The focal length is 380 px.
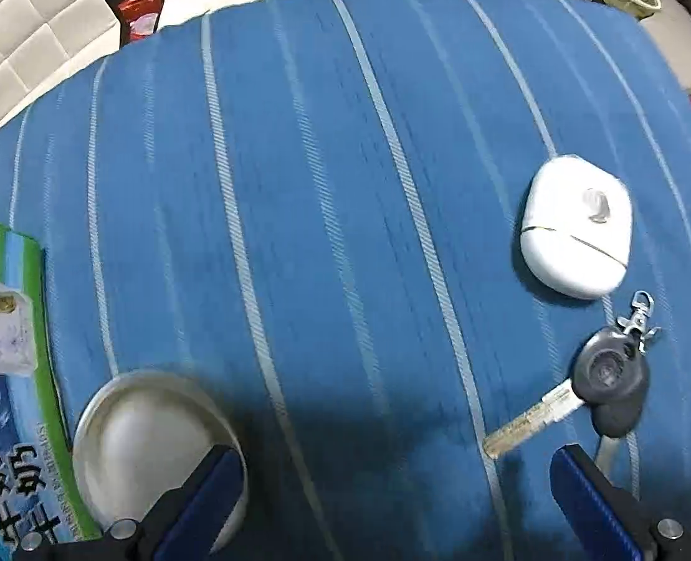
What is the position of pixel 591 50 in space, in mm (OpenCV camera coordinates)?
(127, -135, 151)

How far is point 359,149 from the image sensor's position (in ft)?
0.47

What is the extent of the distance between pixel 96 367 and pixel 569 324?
193mm

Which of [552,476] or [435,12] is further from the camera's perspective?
[435,12]

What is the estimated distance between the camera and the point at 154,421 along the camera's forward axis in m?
0.12

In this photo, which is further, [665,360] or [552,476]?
[665,360]

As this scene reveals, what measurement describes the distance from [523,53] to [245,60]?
0.430 ft

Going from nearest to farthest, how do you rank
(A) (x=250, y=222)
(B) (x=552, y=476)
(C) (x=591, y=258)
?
(B) (x=552, y=476)
(C) (x=591, y=258)
(A) (x=250, y=222)

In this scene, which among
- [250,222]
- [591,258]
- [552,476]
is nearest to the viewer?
[552,476]

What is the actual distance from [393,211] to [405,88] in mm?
58

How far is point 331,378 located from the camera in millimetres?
129

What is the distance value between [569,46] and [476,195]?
11.9cm

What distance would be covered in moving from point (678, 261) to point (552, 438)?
0.11 m

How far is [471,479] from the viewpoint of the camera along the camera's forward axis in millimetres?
120

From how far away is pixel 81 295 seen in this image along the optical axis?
0.14 m

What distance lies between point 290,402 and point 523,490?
0.10 metres

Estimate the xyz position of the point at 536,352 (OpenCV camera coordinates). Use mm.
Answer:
(70, 25, 127)

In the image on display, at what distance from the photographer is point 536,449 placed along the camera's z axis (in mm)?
121

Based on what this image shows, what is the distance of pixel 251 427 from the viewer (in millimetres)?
128

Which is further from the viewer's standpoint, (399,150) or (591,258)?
(399,150)

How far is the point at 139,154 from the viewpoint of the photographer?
5.84 inches

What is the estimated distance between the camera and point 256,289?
13.6 cm

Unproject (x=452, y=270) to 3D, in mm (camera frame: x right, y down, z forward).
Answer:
(38, -4, 134)
